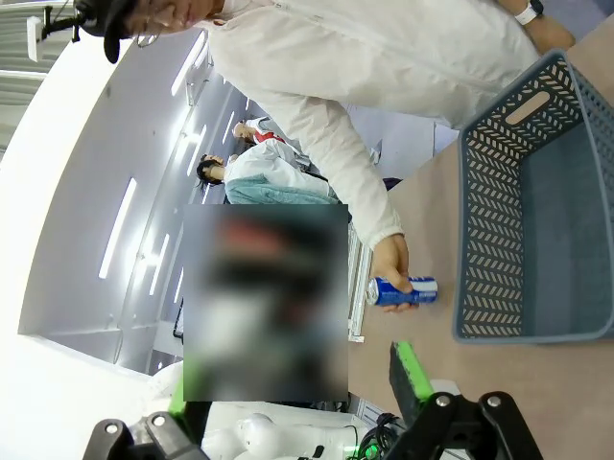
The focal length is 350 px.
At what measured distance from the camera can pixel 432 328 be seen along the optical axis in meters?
0.63

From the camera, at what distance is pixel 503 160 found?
0.47m

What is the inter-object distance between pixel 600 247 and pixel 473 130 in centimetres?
24.3

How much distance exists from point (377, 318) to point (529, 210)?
52.6 centimetres

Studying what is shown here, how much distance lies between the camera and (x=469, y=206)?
0.43 metres

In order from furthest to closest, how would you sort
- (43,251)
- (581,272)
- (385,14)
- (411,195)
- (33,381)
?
(43,251)
(33,381)
(411,195)
(385,14)
(581,272)

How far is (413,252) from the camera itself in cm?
78.7

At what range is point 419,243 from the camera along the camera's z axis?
0.77 metres

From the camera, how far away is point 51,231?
2.00 meters

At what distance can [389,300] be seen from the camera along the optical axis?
612 millimetres

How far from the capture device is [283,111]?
0.65 meters

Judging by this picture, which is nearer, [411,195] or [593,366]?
[593,366]

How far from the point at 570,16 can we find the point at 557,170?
120.9cm

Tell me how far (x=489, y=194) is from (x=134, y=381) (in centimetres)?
142.3

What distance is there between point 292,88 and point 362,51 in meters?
0.15

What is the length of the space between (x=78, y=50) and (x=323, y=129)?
88.81 inches

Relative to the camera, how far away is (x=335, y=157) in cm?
65.7

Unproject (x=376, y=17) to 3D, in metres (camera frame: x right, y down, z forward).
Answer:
(0.112, -0.358, 0.481)

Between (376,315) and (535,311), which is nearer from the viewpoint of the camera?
(535,311)

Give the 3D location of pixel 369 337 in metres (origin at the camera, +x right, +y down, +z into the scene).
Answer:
(0.166, 0.269, 0.890)

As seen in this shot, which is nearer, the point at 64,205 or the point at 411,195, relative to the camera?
the point at 411,195

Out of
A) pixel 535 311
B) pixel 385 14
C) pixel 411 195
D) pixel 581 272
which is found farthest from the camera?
pixel 411 195

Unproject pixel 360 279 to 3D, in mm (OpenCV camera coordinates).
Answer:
(162, 131, 1057)
